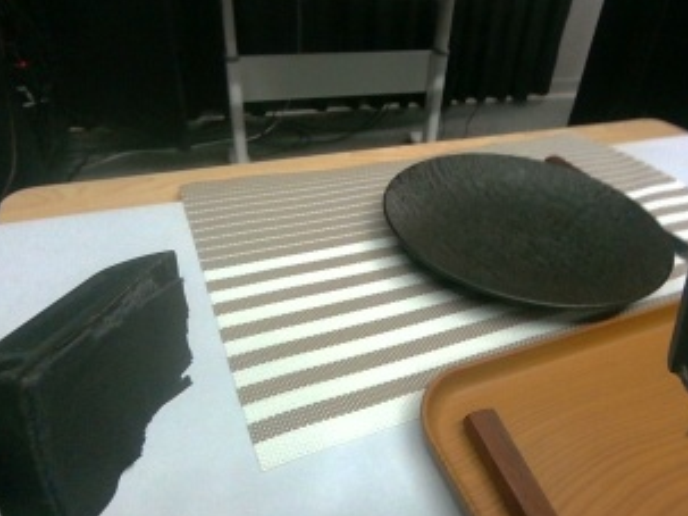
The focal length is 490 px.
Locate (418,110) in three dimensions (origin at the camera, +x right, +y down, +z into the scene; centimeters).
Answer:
(37.6, -73.6, 243.0)

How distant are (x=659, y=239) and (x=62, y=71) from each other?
180.5cm

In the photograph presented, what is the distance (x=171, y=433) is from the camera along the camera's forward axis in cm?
23.1

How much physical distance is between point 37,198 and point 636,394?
1.547 feet

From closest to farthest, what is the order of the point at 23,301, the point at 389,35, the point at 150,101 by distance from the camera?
1. the point at 23,301
2. the point at 150,101
3. the point at 389,35

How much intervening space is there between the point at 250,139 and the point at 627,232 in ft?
6.146

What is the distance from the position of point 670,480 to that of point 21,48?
6.320 feet

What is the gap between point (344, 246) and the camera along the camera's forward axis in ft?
1.164

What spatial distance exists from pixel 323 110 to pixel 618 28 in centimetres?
133.2

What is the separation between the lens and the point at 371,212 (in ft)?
1.297

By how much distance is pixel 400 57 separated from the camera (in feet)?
6.042

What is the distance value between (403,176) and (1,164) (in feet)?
4.184

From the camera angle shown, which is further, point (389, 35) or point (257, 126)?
point (257, 126)

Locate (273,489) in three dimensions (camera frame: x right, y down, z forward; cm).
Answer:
(-2.9, 9.7, 20.9)

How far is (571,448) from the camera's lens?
0.222 meters

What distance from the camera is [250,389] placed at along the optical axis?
0.252m

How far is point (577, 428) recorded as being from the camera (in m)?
0.230

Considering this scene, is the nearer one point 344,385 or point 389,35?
point 344,385

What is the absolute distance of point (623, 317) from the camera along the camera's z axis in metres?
0.282

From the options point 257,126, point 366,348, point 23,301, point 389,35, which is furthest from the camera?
point 257,126

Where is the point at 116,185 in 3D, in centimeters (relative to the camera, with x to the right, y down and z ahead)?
(-20.4, -6.6, 46.1)

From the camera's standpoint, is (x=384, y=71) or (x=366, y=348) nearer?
(x=366, y=348)

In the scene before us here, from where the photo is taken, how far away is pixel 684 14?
1.133m
